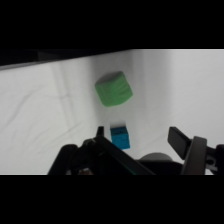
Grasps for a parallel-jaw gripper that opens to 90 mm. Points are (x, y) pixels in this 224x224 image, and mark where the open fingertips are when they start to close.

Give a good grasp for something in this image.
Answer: [[102, 80], [112, 106]]

